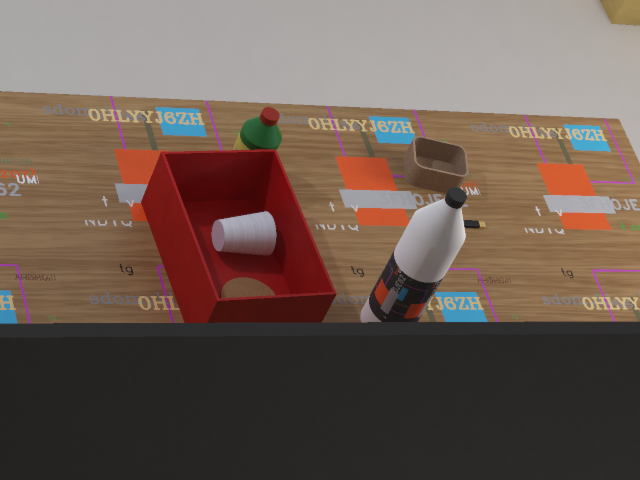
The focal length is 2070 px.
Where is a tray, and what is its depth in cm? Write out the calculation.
Location: (435, 164)
Edge pixels: (404, 158), (467, 172)
Size in pixels = sqrt((467 - 404)^2 + (172 - 158)^2) = 65 px
True size ≈ 11.2 cm
Distance = focal length * true size / size in pixels = 2070 * 11.2 / 65 = 356.7 cm
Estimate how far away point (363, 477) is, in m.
2.736
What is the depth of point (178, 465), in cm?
259.3
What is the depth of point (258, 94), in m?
4.506
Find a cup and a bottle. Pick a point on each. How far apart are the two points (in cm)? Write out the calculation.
Cup: pixel (245, 234), depth ≈ 325.9 cm
Bottle: pixel (418, 262), depth ≈ 315.6 cm
Difference in the image plane ≈ 27.1 cm
Depth difference = 325.9 - 315.6 = 10.3 cm
Straight-line distance = sqrt(difference in the image plane^2 + depth difference^2) = sqrt(27.1^2 + 10.3^2) = 29.0 cm
